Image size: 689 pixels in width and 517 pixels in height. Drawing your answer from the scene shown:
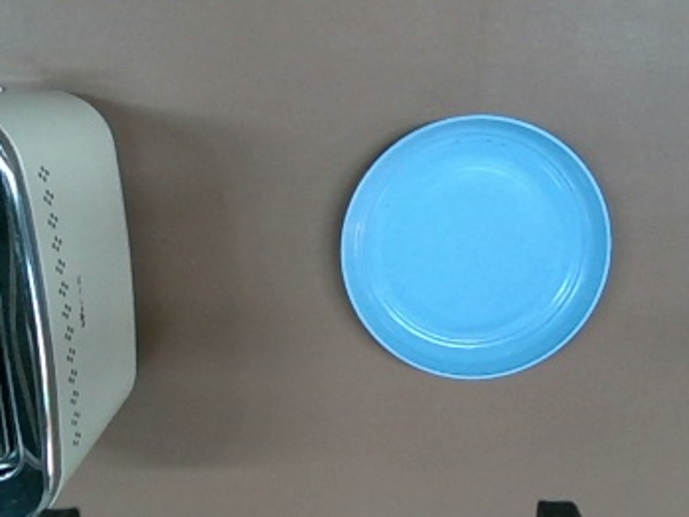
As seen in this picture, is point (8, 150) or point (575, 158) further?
point (575, 158)

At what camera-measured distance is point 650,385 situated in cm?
60.7

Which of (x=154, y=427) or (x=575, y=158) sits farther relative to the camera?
(x=154, y=427)

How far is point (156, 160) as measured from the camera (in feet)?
1.859

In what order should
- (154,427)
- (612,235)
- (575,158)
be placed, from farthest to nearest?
1. (154,427)
2. (612,235)
3. (575,158)

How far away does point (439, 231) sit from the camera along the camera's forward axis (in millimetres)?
573

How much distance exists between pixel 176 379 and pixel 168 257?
3.89 inches

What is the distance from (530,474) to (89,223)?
0.396 metres

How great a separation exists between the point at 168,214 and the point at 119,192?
0.042m

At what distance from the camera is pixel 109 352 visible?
510 millimetres

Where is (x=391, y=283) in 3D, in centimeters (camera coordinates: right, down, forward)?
(3.6, 1.8, 58.2)

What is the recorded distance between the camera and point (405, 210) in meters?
0.568

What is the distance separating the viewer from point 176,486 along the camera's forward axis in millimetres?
629

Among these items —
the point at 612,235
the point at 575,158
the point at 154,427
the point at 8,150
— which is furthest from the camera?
the point at 154,427

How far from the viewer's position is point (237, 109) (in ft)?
1.830

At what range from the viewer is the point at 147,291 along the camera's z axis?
0.590m

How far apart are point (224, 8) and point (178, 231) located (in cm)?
16.7

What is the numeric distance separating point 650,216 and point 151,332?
394mm

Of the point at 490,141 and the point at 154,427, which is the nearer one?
the point at 490,141

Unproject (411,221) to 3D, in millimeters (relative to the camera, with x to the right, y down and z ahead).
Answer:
(50, -28, 570)

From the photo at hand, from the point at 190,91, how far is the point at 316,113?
0.093 m

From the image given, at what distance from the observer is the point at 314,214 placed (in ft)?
1.890

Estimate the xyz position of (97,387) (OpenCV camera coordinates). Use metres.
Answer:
(-0.156, 0.081, 0.490)
